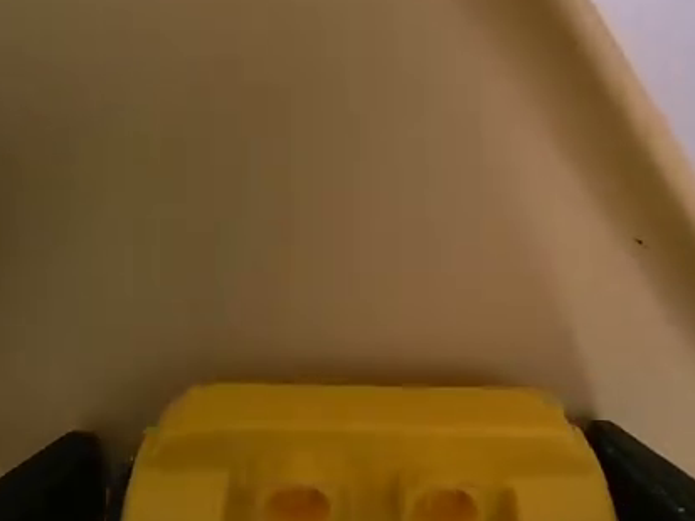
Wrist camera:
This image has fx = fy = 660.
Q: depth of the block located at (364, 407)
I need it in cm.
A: Maybe 8.2 cm.
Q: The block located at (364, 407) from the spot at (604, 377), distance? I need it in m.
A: Estimated: 0.037 m.
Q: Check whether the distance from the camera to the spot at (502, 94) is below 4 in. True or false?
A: true
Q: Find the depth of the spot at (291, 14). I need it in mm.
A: About 77 mm.
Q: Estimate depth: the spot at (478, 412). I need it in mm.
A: That's 82 mm.
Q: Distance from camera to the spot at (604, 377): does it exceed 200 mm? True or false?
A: false
